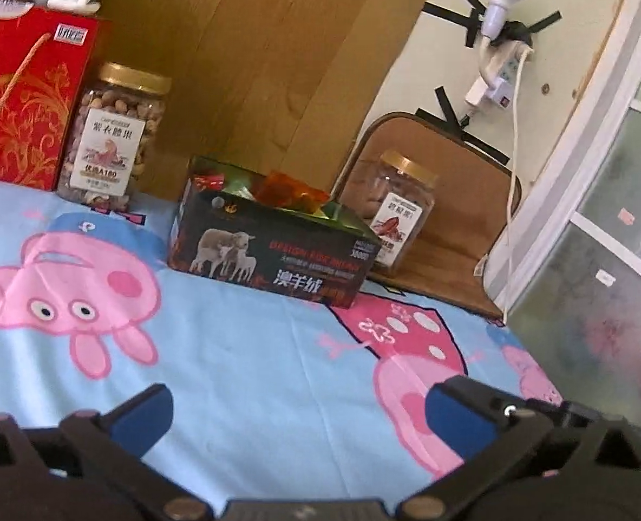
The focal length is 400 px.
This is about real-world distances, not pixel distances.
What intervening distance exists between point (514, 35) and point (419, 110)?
207 mm

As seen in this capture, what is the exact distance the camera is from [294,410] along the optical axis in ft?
0.851

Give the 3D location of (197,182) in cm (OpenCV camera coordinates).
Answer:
(-10.1, -6.6, 32.3)

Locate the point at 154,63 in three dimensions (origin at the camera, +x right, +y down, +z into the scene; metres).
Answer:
(-0.207, -0.256, 0.441)

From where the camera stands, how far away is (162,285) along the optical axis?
0.312 meters

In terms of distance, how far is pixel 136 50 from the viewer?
1.392ft

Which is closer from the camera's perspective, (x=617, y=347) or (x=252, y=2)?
(x=252, y=2)

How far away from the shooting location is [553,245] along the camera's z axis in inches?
26.48

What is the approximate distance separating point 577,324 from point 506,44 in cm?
47.6

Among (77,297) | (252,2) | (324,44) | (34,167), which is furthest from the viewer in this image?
(324,44)

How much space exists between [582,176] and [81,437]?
0.809 m

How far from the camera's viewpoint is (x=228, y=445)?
0.209 metres

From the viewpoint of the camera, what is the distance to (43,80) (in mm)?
298

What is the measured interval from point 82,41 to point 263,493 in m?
0.404

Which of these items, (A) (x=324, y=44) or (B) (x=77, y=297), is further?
(A) (x=324, y=44)

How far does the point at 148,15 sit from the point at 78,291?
36.5 centimetres

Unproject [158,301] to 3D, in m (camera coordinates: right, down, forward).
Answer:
(-0.123, 0.030, 0.291)

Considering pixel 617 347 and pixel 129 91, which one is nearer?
pixel 129 91

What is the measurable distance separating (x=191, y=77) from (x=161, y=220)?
0.202 m

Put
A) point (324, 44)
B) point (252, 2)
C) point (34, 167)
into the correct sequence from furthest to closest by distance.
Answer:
point (324, 44)
point (252, 2)
point (34, 167)

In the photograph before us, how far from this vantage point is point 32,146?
32.7 centimetres

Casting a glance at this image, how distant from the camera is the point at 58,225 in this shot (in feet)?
1.019

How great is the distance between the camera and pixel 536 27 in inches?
21.51
